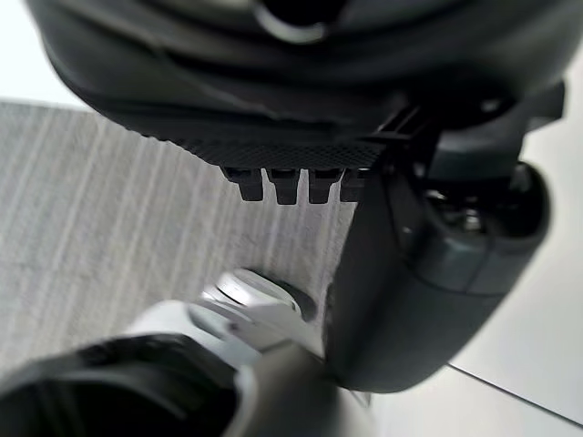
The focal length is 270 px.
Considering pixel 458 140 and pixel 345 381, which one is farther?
pixel 345 381

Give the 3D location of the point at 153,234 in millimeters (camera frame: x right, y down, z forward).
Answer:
(-334, 3, 607)

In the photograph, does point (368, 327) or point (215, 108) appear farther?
point (368, 327)

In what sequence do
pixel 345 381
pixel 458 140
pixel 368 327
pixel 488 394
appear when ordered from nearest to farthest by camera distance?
pixel 458 140
pixel 368 327
pixel 345 381
pixel 488 394

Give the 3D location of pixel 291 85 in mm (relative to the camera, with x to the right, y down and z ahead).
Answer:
(-2, -25, 46)

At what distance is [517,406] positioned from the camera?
0.211 meters

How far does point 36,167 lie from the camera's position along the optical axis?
2.057 ft

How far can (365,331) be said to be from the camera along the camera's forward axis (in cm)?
7.4

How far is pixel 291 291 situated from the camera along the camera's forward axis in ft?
1.919

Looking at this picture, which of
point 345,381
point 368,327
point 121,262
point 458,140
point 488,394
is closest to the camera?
point 458,140

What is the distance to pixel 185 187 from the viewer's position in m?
0.629

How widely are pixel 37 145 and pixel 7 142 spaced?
80mm

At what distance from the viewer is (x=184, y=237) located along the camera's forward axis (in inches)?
23.92

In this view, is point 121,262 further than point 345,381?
Yes

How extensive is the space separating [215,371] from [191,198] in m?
0.585

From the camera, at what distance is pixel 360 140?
0.198 feet

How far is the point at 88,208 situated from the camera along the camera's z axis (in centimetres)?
61.4

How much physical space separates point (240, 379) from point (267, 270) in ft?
1.629

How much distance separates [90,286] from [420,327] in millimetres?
718

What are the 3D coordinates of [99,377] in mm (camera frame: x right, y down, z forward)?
(-56, 39, 74)

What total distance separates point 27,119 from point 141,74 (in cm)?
91.7

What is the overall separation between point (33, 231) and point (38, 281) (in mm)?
114

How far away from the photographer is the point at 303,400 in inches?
4.17
